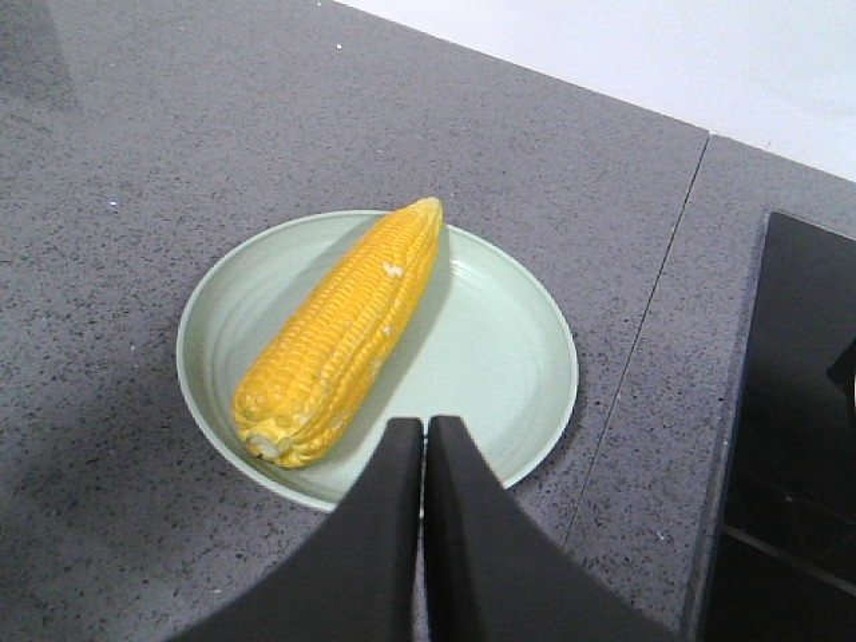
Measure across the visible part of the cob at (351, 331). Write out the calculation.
True span: about 4.6 cm
Edges: (305, 300), (387, 355)
Apparent span = sqrt((387 - 305)^2 + (355 - 300)^2) = 99 px
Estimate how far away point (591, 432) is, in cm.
33.6
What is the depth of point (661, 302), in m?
0.416
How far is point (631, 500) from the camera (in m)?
0.312
